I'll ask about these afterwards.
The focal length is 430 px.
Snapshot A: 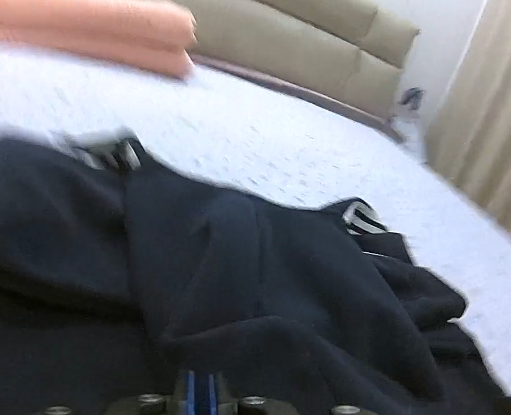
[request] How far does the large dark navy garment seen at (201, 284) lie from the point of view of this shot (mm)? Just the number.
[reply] 241
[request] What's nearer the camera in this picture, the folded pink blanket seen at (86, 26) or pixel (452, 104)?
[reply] folded pink blanket seen at (86, 26)
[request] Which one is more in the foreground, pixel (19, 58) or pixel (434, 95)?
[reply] pixel (19, 58)
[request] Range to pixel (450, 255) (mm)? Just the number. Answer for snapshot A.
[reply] 725
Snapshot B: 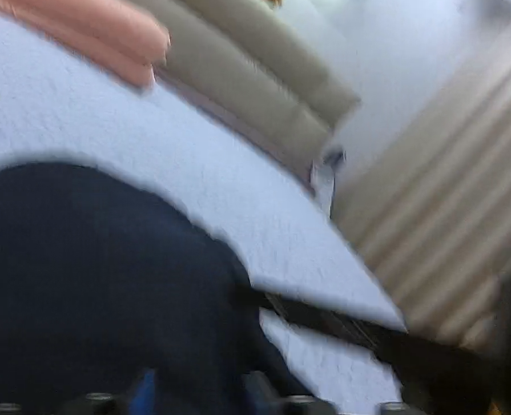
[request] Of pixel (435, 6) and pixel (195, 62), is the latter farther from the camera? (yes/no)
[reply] No.
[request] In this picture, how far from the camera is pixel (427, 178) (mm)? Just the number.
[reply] 2312
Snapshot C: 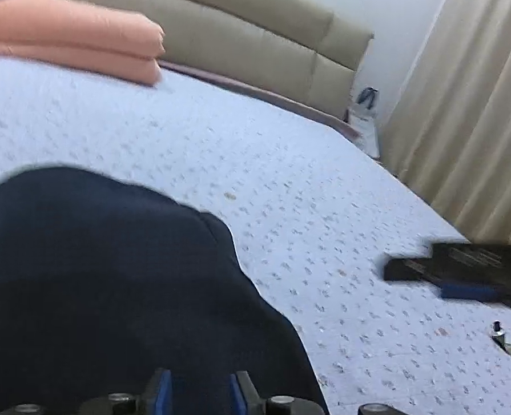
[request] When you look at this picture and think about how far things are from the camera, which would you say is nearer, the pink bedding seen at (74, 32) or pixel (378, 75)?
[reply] pink bedding seen at (74, 32)
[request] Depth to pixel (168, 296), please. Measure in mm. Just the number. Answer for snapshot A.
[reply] 246
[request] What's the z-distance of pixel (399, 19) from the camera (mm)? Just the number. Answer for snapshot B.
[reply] 2292
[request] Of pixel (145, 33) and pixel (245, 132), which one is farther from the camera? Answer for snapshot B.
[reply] pixel (245, 132)
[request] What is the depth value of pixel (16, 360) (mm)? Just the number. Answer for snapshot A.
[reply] 187
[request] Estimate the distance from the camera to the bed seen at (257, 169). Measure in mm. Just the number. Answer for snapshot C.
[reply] 932
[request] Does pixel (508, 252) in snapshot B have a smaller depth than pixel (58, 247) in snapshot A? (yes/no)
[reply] No.
